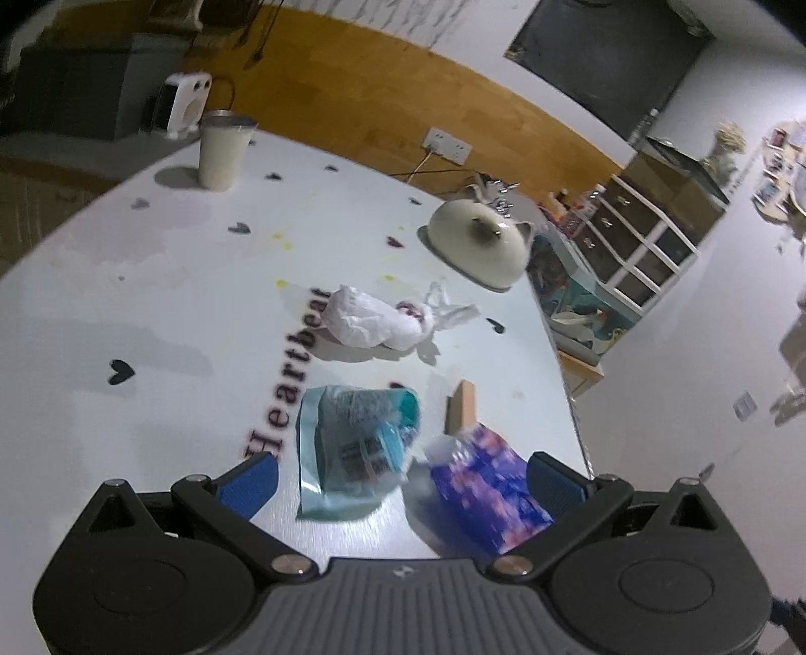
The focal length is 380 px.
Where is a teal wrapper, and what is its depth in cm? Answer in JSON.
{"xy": [353, 449], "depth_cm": 25.0}
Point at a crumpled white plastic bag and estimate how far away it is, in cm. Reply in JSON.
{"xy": [378, 318], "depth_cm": 33.8}
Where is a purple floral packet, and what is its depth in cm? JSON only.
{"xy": [486, 492], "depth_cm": 25.6}
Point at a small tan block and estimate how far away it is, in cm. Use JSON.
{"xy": [461, 406], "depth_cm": 34.6}
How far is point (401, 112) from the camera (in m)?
1.107
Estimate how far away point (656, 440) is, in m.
0.835
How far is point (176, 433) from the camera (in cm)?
23.1
